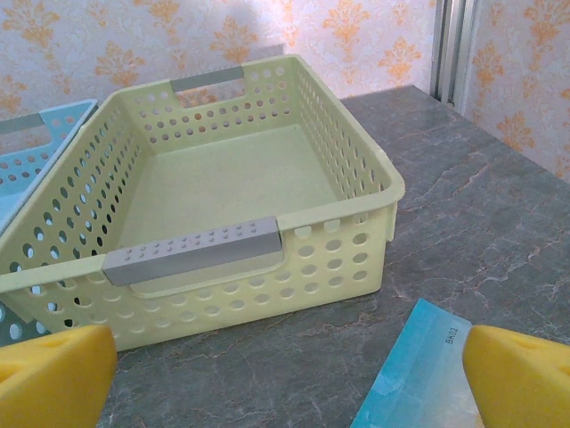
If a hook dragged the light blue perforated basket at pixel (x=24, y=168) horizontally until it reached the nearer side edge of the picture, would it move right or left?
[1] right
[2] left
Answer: [2]
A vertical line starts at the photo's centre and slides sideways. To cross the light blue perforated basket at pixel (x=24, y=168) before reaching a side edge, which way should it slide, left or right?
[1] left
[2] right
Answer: [1]
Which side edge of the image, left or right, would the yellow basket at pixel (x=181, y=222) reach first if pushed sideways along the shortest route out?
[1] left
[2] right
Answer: [1]
